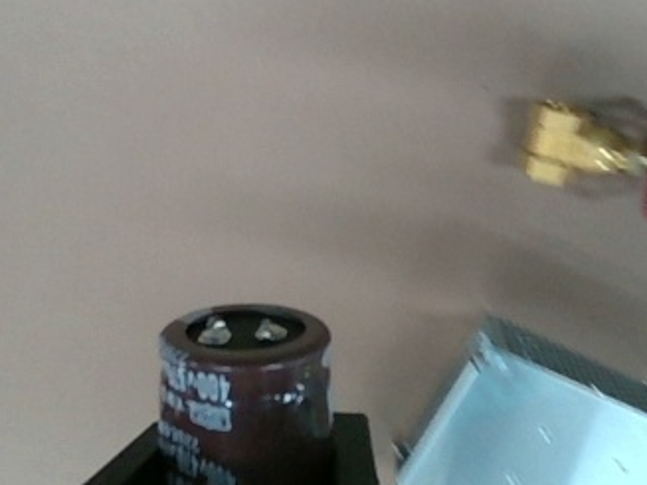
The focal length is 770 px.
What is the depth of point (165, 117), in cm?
38.3
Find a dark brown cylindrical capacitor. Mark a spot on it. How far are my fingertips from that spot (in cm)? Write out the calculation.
Where the fingertips would meet: at (250, 482), depth ~ 16.4 cm
Dark brown cylindrical capacitor: at (246, 416), depth ~ 12.1 cm
Forward = object depth - fingertip depth = 12.1 - 16.4 = -4.3 cm
Right of the fingertips ~ 0.2 cm
Down from the fingertips ~ -2.7 cm
Total distance = sqrt(forward**2 + right**2 + down**2) = sqrt((-4.3)**2 + 0.2**2 + (-2.7)**2) = 5.1 cm
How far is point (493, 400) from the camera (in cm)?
37.9
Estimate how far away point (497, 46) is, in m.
0.358
